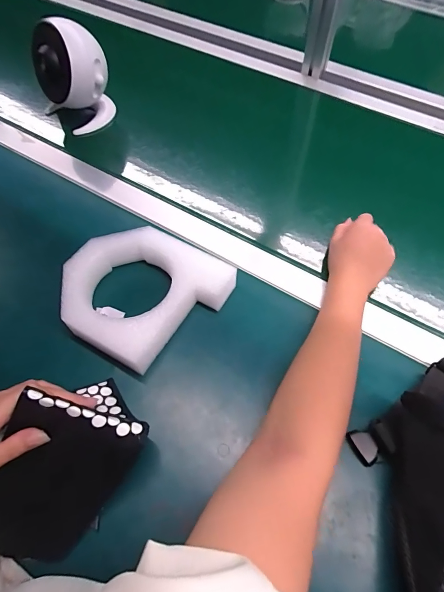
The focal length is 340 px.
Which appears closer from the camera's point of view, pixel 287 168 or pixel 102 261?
pixel 102 261

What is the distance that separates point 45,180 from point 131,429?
17.15 inches

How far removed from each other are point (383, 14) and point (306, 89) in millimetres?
614

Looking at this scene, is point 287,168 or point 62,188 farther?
point 287,168

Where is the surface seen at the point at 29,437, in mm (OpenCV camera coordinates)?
(-146, 107, 268)

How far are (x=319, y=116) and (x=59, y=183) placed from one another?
1.792 feet

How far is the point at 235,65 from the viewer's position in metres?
0.729

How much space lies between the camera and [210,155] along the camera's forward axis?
904 millimetres

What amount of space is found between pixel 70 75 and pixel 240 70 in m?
0.358

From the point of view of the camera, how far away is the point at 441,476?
286mm

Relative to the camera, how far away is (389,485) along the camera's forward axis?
1.027ft

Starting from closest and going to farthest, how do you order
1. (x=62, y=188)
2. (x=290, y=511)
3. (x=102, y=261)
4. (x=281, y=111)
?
1. (x=290, y=511)
2. (x=102, y=261)
3. (x=62, y=188)
4. (x=281, y=111)

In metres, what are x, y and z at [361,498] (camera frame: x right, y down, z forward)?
(0.127, 0.184, 0.311)

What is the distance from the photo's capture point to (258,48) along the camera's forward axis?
2.450ft

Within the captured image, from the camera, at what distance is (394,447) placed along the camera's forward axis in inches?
11.97

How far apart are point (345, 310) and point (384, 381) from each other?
0.090 metres

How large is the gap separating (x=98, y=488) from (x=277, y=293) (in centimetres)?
27.1

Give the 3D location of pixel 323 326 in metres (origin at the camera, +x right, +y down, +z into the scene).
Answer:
(0.104, 0.031, 0.347)

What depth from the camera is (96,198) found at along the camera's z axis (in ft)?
1.687

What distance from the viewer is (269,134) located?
2.638 ft

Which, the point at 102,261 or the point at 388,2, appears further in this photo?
the point at 388,2

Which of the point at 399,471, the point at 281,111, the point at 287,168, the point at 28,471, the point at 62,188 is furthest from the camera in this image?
the point at 287,168

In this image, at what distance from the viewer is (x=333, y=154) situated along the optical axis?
2.544 feet
